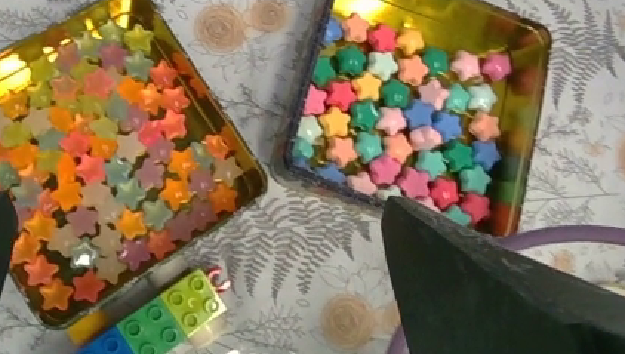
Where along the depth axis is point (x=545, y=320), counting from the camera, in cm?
8.6 cm
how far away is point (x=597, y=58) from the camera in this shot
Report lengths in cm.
58.2 cm
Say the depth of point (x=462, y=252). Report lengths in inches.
4.4 in
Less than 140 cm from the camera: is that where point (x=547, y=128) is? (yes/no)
yes
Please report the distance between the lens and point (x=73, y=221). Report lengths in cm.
41.7 cm
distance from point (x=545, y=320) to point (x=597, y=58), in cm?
55.3 cm
